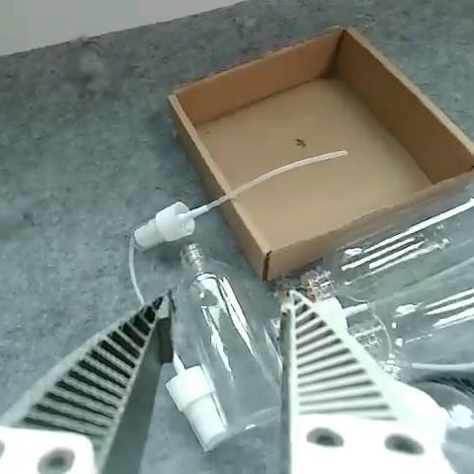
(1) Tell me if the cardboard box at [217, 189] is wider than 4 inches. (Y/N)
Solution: Y
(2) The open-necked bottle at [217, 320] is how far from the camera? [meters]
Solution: 0.28 meters
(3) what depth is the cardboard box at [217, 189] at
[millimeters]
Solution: 292 millimeters
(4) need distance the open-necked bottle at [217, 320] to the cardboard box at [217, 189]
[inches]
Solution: 3 inches
